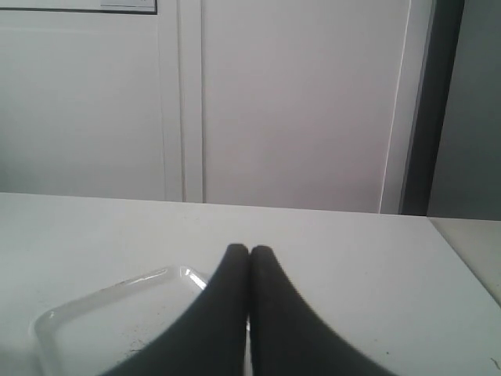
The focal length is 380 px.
> What would it take, sideways and vertically, for the arm to point at the tray at [87, 326]?
A. right: 17.6 centimetres / down: 23.8 centimetres
B. left: 17.6 centimetres / down: 23.8 centimetres
C. right: 17.6 centimetres / up: 23.8 centimetres
D. left: 17.6 centimetres / up: 23.8 centimetres
B
> Where along the depth axis is the tray at [87, 326], counting from the camera?
A. 29.9 centimetres
B. 42.9 centimetres
B
